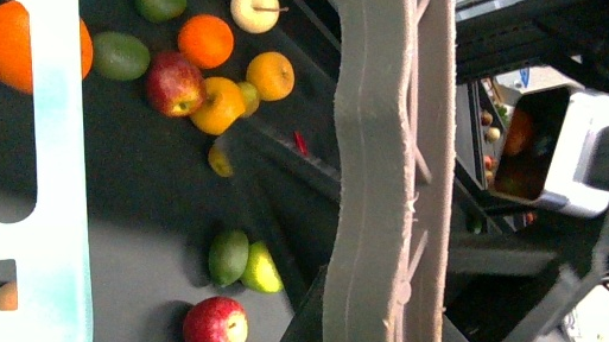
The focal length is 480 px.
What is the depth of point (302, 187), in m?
0.14
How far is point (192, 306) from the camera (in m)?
0.62
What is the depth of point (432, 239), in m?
0.07
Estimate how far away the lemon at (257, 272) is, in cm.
71.5
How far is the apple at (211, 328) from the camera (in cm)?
60.0
